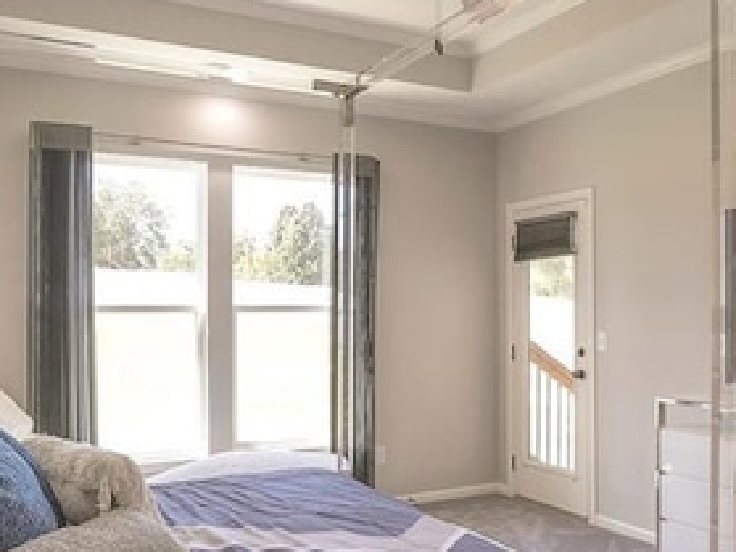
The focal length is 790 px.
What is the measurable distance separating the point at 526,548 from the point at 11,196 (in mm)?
3321

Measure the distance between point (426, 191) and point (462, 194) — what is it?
0.98 feet

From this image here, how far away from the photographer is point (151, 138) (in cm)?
470

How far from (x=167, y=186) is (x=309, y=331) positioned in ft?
4.06

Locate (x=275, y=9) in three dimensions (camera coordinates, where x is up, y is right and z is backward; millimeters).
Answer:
(1403, -461, -4349)

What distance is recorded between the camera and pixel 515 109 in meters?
5.29

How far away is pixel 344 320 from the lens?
12.9 ft

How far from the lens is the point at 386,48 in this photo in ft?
15.6

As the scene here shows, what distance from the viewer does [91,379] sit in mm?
4411

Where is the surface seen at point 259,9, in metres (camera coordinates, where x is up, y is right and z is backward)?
(1.39, -0.54, -4.33)

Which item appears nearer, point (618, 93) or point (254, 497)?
point (254, 497)

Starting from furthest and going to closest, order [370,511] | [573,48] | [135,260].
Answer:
[135,260] → [573,48] → [370,511]

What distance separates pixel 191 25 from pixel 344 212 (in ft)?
4.15

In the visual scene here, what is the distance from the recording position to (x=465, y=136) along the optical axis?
5.58m

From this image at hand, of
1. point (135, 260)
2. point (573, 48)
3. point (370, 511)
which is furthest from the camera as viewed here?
point (135, 260)

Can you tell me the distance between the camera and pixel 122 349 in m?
4.75

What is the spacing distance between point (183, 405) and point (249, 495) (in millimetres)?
2212

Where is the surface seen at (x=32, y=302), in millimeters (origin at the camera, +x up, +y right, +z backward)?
(-146, -1711, -4379)

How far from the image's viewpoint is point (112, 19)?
4.06 m

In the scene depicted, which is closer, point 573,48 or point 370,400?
point 573,48

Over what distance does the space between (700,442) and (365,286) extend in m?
2.29

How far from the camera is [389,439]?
525cm

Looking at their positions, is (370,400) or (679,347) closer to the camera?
(679,347)
